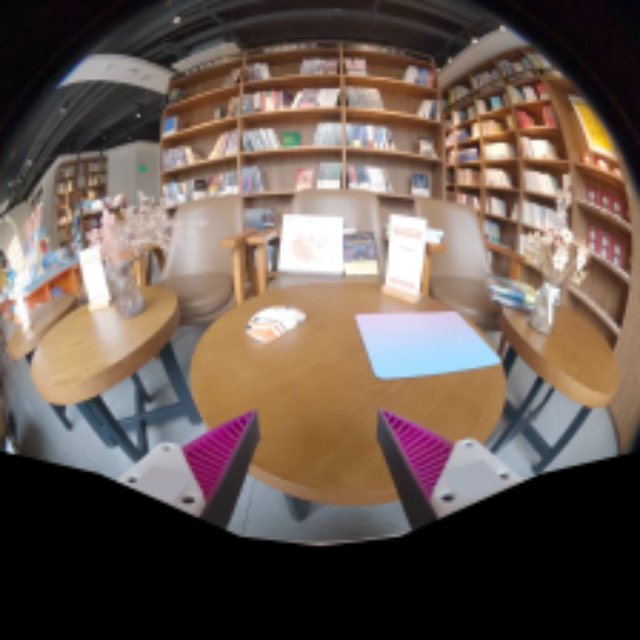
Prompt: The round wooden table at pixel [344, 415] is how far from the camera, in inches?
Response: Approx. 11.8 inches.

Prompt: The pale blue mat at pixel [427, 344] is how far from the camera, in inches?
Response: Approx. 17.0 inches.

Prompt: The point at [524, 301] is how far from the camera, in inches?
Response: Approx. 23.0 inches.

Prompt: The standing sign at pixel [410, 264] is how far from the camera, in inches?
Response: Approx. 23.2 inches.

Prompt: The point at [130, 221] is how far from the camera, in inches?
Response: Approx. 16.1 inches.

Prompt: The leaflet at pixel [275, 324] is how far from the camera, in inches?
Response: Approx. 17.8 inches.

